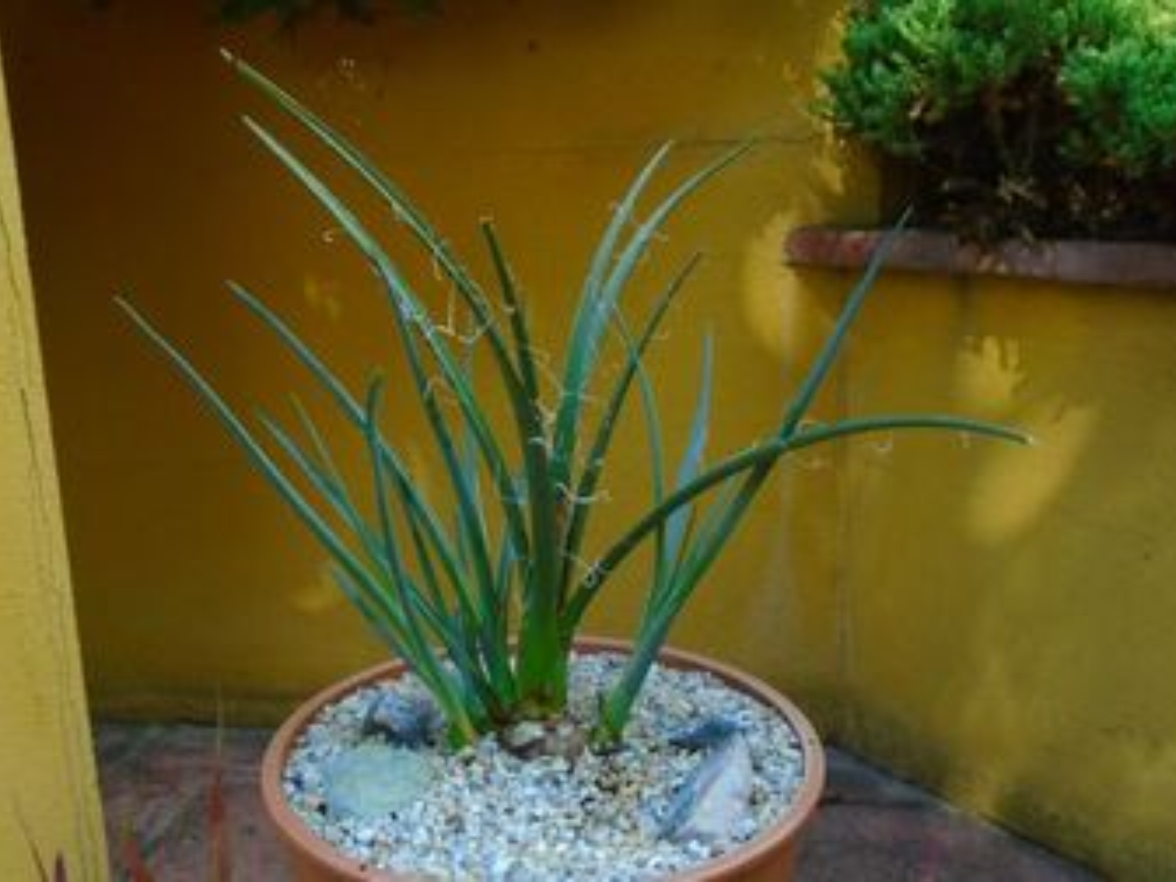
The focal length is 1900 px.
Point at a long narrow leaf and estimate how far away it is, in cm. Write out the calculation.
Pixel: (761, 463)
Edges: (568, 610), (1020, 432)
Size in the image = sqrt((1020 - 568)**2 + (610 - 432)**2) = 486 px
True size ~ 25.7 cm
Distance from the camera = focal length * true size / size in the image = 1900 * 25.7 / 486 = 100.5 cm
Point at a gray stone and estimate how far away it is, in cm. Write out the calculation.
Pixel: (376, 782)
Edges: (327, 789), (432, 768)
Size in the image = sqrt((432 - 327)**2 + (789 - 768)**2) = 107 px
True size ~ 6.0 cm
Distance from the camera = focal length * true size / size in the image = 1900 * 6.0 / 107 = 106.5 cm
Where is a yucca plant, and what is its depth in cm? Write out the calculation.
Pixel: (533, 484)
Edges: (120, 302), (694, 589)
Size in the image = sqrt((694 - 120)**2 + (589 - 302)**2) = 642 px
True size ~ 37.6 cm
Distance from the camera = focal length * true size / size in the image = 1900 * 37.6 / 642 = 111.3 cm
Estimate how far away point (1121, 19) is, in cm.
134.8
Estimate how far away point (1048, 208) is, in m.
1.44
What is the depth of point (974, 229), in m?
1.47
